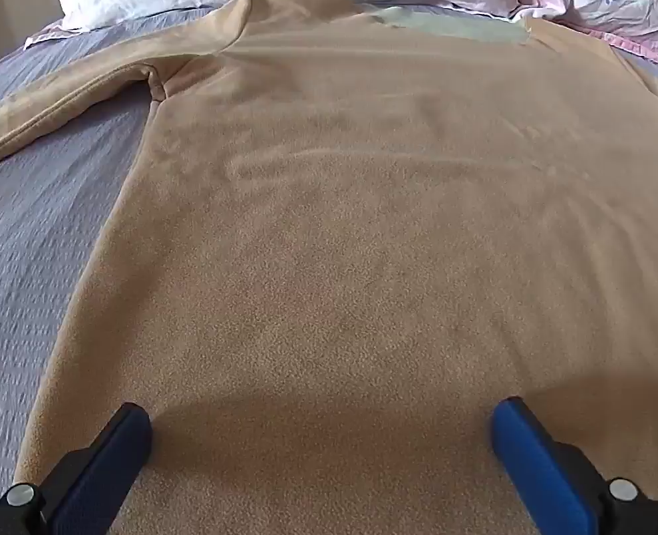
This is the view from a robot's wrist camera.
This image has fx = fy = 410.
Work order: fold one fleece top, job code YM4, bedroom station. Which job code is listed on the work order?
Job code YM4
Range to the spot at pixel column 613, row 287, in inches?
It's roughly 5.9 in from the lens.
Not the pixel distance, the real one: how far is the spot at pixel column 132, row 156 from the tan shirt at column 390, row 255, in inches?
approx 5.8 in
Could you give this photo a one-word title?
Laundry
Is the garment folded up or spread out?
The garment is spread out flat.
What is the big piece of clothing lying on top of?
It is lying on a bed covered with a grayish-purple sheet.
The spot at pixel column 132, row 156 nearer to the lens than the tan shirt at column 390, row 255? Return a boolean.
false
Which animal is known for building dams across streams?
Beavers are known for building dams across streams.
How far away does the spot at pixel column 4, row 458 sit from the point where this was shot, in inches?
Somewhere near 3.9 in.
